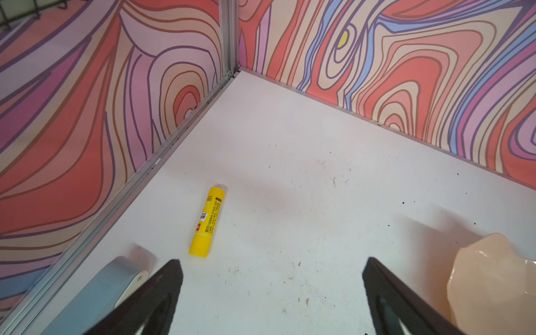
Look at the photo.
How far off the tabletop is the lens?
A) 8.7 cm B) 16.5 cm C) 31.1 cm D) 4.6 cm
C
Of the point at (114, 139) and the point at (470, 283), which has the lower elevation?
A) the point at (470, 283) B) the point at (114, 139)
A
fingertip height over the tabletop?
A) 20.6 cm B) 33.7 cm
A
